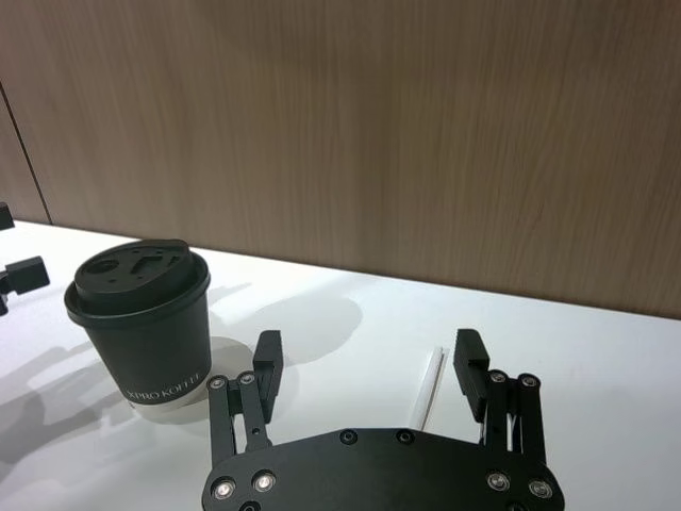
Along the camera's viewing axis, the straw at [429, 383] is 321 millimetres out.
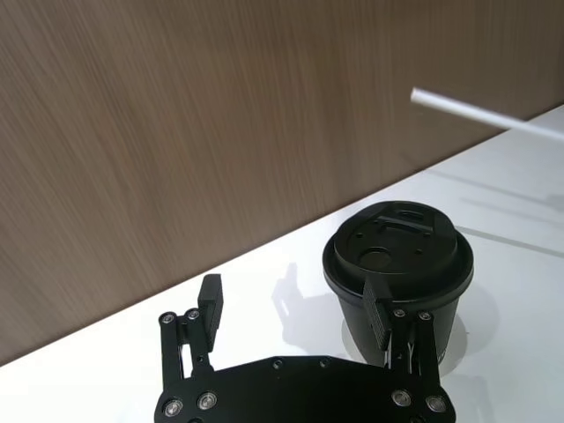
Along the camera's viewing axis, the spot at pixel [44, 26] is 256 millimetres out.
